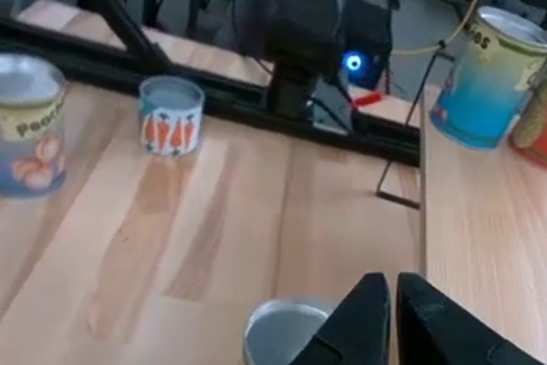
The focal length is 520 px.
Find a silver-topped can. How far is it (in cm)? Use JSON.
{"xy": [15, 82], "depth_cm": 40.5}
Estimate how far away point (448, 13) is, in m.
4.306
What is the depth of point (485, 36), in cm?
39.7
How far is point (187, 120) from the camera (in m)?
0.534
